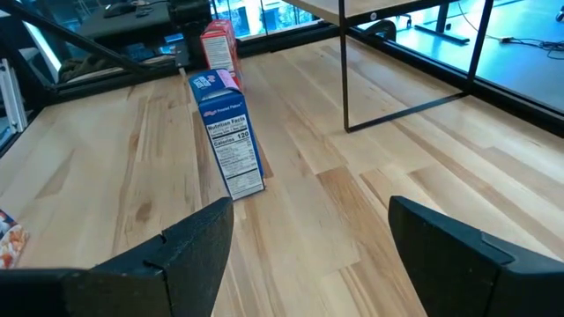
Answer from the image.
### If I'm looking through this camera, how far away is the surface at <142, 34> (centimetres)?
Approx. 93.4 centimetres.

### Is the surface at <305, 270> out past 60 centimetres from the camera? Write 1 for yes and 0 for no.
0

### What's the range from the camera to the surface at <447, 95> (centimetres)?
Approx. 43.5 centimetres.

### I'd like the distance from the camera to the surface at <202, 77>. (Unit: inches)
Approx. 10.9 inches.

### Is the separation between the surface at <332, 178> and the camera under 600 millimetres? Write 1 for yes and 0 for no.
1

